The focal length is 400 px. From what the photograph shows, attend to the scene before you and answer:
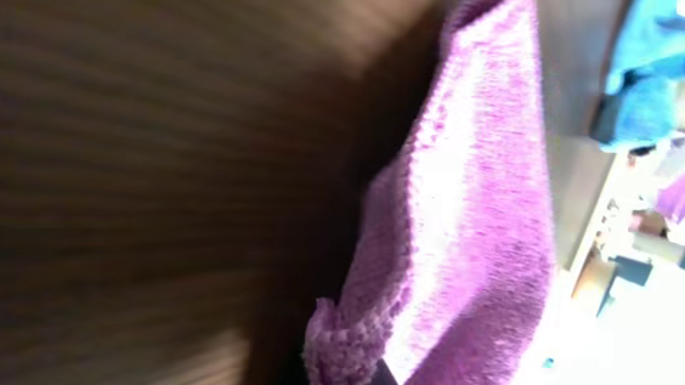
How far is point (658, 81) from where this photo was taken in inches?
15.80

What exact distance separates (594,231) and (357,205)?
1143mm

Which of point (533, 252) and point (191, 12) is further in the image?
point (533, 252)

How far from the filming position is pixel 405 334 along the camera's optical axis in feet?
0.471

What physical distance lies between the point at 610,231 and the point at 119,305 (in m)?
1.332

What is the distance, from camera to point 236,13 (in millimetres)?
66

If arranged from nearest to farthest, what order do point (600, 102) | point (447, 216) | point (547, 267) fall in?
point (447, 216) → point (547, 267) → point (600, 102)

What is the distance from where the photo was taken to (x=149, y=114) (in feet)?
0.198

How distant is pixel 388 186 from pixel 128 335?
0.063 m

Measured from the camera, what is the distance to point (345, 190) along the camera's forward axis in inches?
4.30

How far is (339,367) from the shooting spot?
7.0 centimetres

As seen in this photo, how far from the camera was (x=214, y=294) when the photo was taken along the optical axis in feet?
0.273

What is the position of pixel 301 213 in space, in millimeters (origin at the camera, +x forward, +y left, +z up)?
(98, 10, -5)

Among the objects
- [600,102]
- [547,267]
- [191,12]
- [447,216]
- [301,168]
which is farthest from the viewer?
[600,102]

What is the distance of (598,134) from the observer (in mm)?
439

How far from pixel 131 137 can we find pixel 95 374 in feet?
0.140

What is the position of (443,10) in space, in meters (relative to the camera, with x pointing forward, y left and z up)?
(0.119, -0.030, 0.054)

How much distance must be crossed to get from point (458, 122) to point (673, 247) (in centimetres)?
179.1

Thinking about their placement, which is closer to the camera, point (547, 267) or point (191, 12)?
point (191, 12)

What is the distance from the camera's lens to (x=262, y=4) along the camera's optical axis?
70mm

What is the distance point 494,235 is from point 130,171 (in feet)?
0.423

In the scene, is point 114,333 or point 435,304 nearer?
point 114,333

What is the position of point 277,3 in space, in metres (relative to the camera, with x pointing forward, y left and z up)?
(0.072, 0.012, 0.035)
